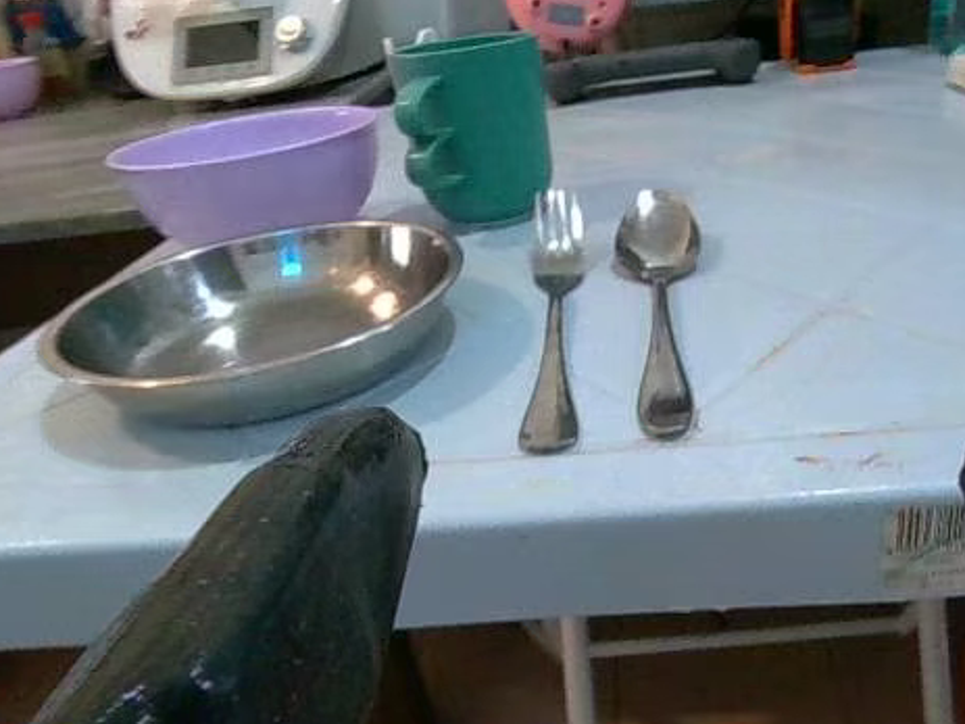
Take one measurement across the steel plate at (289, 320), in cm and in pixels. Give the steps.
True span ≈ 13.9 cm
Opposite edges: (54, 372), (451, 286)
Apparent span = √((451 − 54)² + (372 − 286)²) = 406 px
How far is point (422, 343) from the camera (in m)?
0.34
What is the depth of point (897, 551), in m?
0.24
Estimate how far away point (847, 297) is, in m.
0.35
